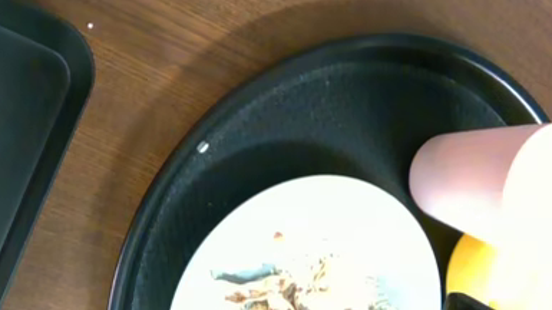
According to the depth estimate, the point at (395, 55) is 31.2 cm from the camera.
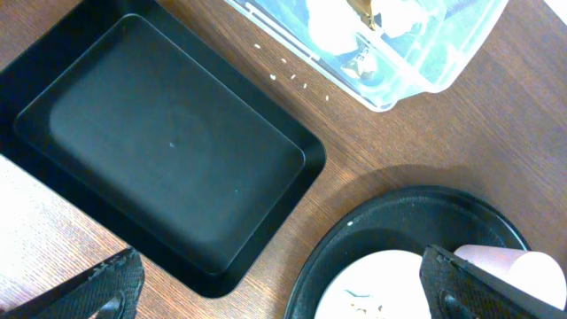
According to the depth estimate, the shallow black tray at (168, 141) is 30.2 cm from the camera.
